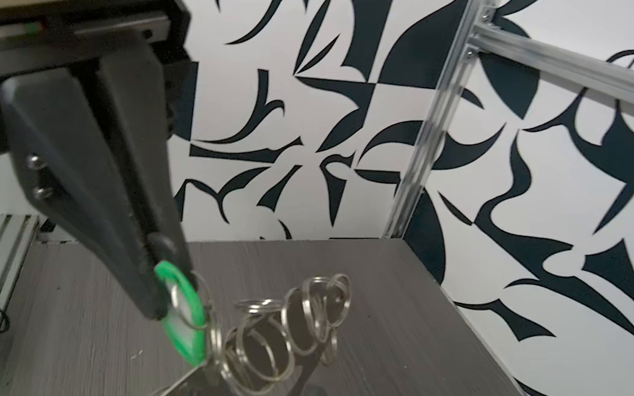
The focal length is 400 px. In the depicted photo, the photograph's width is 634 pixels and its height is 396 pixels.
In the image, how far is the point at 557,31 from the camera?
2.100 ft

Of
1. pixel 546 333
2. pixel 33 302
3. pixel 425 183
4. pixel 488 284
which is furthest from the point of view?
pixel 425 183

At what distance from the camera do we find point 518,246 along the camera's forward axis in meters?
0.700

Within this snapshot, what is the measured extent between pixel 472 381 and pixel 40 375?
580mm

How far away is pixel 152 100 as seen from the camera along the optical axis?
0.133 meters

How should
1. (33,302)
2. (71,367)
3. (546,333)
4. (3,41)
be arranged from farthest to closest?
(546,333) → (33,302) → (71,367) → (3,41)

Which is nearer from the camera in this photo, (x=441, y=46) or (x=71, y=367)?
(x=71, y=367)

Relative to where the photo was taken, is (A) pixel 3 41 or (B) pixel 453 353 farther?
(B) pixel 453 353

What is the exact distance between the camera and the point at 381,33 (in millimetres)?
713

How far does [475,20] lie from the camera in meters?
0.738

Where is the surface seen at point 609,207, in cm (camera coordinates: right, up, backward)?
(36.8, -0.8, -58.7)

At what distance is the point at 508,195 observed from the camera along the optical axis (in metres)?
0.717

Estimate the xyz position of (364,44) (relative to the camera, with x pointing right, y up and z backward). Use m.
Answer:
(0.075, 0.252, -0.712)

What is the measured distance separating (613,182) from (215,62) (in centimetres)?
57.3

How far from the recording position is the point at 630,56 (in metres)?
0.561

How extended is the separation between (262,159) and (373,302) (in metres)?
0.309

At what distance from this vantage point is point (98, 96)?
4.99 inches

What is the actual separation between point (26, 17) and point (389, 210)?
0.866 metres

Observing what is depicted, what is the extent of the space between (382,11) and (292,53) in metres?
0.167

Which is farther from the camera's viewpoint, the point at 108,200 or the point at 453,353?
the point at 453,353

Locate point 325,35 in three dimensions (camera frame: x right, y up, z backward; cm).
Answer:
(0.8, 25.8, -67.7)

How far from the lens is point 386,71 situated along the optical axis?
756mm

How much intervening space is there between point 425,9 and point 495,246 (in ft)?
1.302
